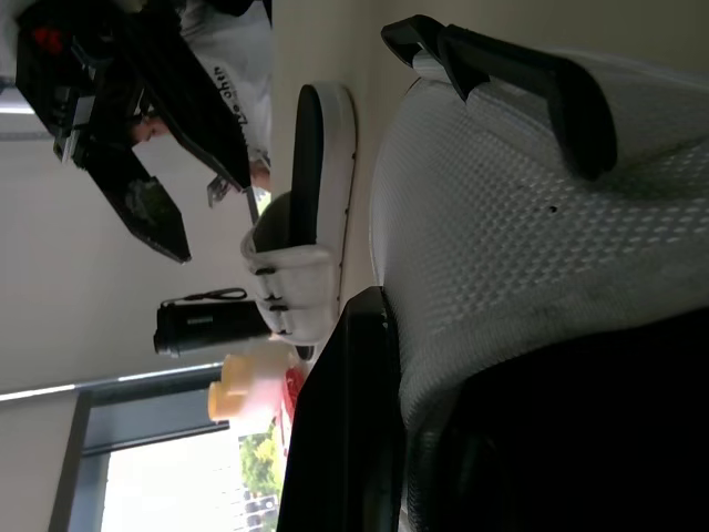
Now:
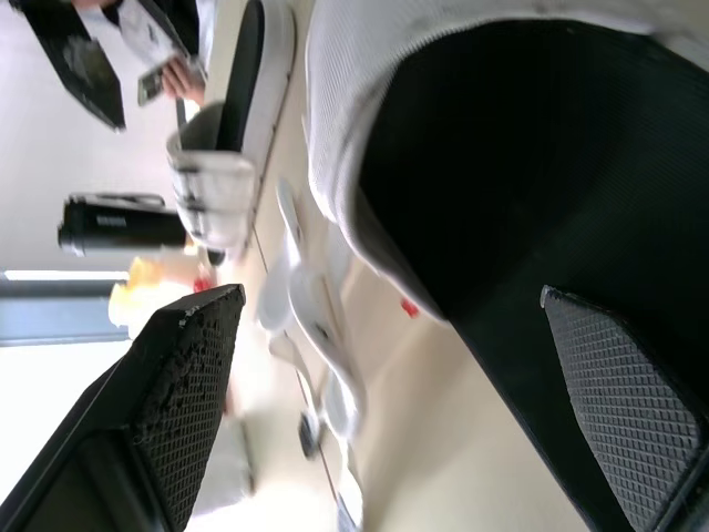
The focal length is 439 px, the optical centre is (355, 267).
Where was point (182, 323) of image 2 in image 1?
on the gripper
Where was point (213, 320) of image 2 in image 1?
on the gripper
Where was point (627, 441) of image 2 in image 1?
on the gripper
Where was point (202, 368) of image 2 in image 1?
on the gripper
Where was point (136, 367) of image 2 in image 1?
on the gripper
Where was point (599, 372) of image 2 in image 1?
on the gripper
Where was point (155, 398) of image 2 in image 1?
on the gripper
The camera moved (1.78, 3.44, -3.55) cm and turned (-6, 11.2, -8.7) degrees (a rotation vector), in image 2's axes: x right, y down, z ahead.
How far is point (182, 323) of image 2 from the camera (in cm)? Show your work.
In image 1: it moves with the camera, so can't triangulate
Depth ≈ 6.8 cm
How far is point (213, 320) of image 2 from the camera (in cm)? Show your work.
In image 1: it moves with the camera, so can't triangulate
Depth ≈ 7.9 cm
